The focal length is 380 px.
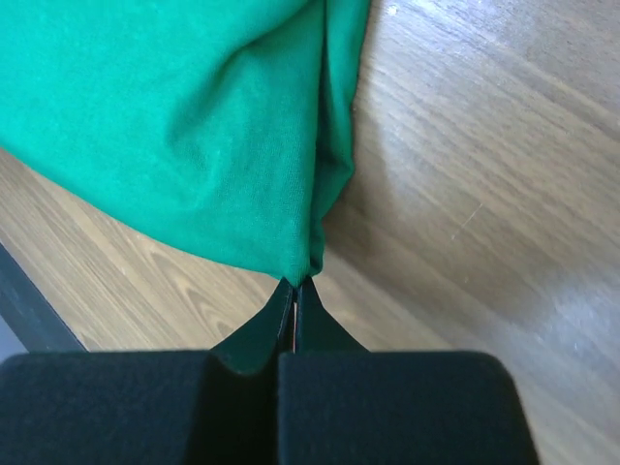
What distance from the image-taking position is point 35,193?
316 mm

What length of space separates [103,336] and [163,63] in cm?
26.3

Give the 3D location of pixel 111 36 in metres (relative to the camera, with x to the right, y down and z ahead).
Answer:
(-0.097, -0.096, 0.181)

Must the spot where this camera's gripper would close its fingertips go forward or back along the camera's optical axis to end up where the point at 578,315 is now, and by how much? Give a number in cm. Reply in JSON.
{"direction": "back", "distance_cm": 2.5}

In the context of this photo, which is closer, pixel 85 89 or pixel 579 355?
pixel 579 355

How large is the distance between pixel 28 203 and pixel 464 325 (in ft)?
1.193

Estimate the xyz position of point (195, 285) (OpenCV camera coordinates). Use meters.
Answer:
(-0.072, 0.031, 0.234)

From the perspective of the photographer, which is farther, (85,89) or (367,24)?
(85,89)

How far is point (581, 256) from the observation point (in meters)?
0.118

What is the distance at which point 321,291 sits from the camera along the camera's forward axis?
0.181 metres

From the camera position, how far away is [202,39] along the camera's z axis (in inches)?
6.04

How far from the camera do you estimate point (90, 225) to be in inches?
11.08

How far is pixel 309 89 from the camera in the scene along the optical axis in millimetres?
139

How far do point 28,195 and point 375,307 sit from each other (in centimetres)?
32.1

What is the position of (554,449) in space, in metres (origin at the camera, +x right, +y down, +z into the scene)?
(0.092, 0.082, 0.143)

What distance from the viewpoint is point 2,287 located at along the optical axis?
438 millimetres

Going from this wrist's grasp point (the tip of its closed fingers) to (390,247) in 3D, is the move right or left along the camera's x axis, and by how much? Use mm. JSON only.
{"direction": "right", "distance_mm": 38}

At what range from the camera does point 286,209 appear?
0.144 meters

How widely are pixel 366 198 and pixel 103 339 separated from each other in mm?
296

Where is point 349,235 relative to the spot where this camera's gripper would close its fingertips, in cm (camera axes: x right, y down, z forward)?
(2.2, -1.9, 1.4)

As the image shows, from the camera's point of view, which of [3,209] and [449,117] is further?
[3,209]

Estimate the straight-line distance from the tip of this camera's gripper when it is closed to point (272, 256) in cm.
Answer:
1.7

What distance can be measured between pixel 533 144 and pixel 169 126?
0.463ft

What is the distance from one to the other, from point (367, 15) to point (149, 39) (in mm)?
101

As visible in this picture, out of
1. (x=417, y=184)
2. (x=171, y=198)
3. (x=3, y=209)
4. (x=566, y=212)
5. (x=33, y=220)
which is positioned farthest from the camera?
(x=3, y=209)

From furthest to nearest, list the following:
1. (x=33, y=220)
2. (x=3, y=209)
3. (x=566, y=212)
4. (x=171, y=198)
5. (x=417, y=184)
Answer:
(x=3, y=209) > (x=33, y=220) > (x=171, y=198) > (x=417, y=184) > (x=566, y=212)

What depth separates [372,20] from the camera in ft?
0.427
